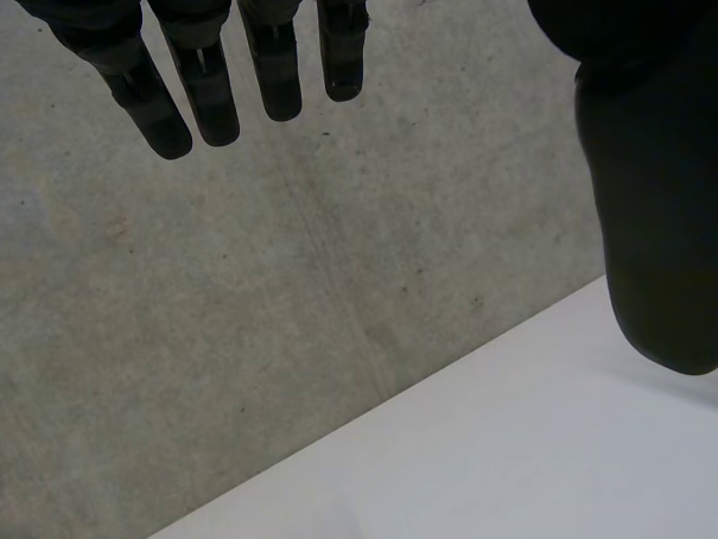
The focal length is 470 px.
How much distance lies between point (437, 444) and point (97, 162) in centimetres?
57.2

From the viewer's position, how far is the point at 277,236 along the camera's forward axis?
0.69 m

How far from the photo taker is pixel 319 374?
28.32 inches

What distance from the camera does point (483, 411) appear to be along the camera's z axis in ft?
2.01

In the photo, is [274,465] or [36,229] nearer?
[36,229]

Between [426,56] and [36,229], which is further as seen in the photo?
[426,56]

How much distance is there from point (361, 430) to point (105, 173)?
50.8cm

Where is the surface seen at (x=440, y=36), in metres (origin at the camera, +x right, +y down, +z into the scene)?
(0.133, -0.379, 0.756)

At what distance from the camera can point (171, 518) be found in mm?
657

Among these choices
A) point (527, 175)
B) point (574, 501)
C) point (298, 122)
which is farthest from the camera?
point (527, 175)

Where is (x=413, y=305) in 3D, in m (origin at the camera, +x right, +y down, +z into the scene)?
(0.089, 0.059, 0.764)

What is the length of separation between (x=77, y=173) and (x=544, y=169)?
2.412 ft

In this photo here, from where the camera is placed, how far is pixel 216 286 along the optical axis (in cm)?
66.5

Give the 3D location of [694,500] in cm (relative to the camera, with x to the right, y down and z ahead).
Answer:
(27.7, 19.1, 38.1)

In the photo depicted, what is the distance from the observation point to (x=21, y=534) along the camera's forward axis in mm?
601

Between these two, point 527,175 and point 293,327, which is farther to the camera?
point 527,175

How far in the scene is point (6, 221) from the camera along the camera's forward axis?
0.58 meters

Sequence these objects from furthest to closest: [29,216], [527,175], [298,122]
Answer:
[527,175] → [298,122] → [29,216]

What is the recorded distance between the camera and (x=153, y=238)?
63.5 cm

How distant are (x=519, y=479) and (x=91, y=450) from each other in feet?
1.80

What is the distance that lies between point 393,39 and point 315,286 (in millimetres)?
405

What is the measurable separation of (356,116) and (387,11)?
17.5 centimetres

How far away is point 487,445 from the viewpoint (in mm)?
541
